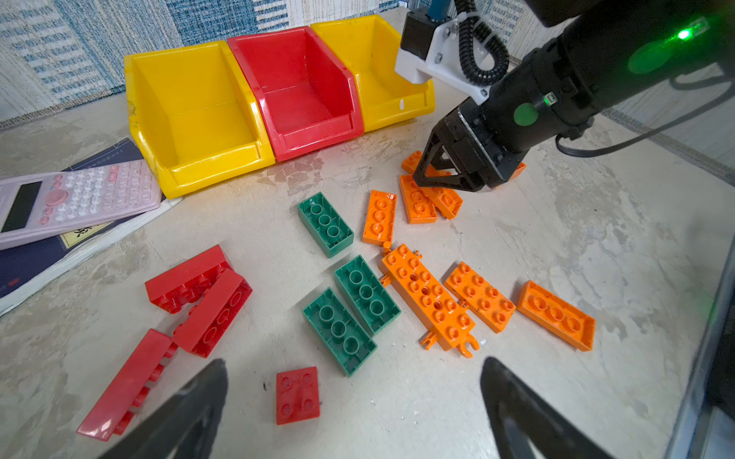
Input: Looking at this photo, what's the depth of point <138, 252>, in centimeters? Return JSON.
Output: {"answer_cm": 26.6}
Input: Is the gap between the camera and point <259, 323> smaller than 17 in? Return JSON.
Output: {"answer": true}
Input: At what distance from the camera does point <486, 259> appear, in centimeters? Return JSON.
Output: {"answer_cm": 28.9}
